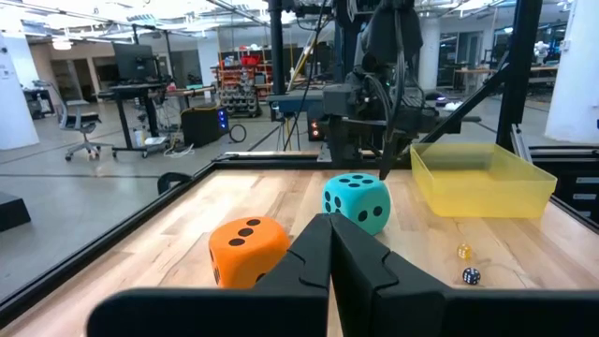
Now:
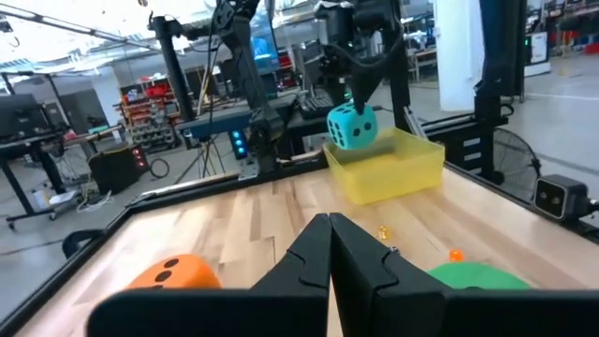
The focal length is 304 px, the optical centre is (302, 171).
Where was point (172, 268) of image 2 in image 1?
[254, 227]
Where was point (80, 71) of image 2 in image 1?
[190, 32]
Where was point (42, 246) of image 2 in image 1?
[132, 178]
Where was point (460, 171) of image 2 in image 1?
[568, 210]
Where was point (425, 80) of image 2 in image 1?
[532, 100]
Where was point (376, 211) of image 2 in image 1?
[458, 227]
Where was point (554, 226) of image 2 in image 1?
out of view
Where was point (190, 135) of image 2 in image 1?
[277, 108]
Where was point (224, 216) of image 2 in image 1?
[298, 192]
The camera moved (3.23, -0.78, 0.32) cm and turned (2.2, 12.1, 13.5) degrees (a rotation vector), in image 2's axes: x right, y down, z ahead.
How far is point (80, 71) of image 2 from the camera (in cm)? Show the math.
Match in image 1: (190, 32)
Lens distortion: small
With the camera's turn undone = (190, 32) rotated by (-2.2, -12.1, -13.5) degrees = (80, 71)
Parallax in x = 80 - 80 = 0 px, too small to triangulate
Depth ≈ 445.9 cm
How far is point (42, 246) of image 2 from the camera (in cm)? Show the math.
Match in image 1: (132, 178)
Lens distortion: small
With the camera's turn undone = (132, 178) rotated by (-2.2, -12.1, -13.5) degrees = (44, 246)
Parallax in x = 44 - 42 = 2 px, too small to triangulate
Depth ≈ 309.8 cm
